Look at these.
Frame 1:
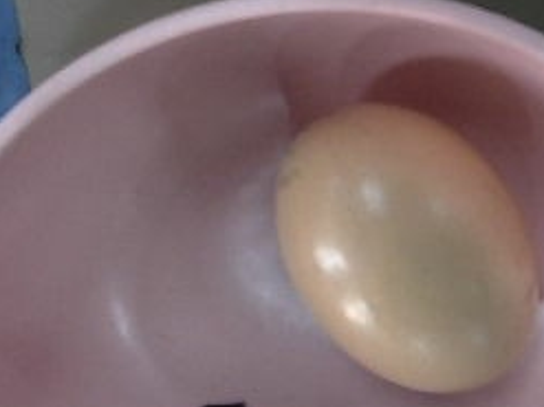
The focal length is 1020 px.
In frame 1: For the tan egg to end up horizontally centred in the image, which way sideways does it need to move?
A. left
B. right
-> A.
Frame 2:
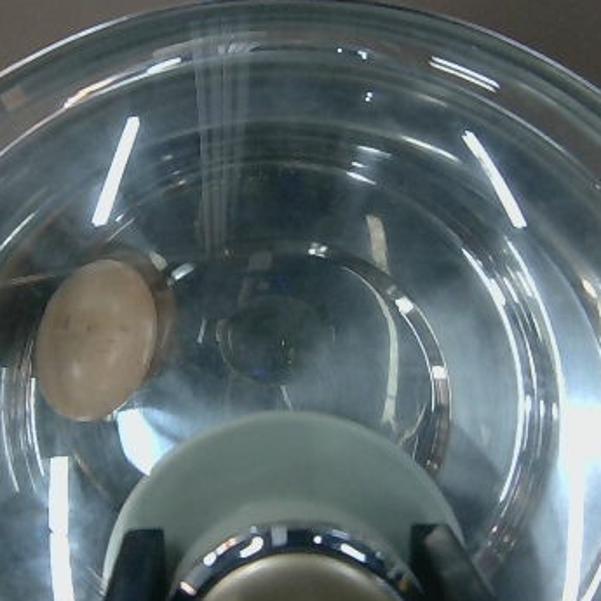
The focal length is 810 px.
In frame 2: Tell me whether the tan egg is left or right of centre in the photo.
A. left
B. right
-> A.
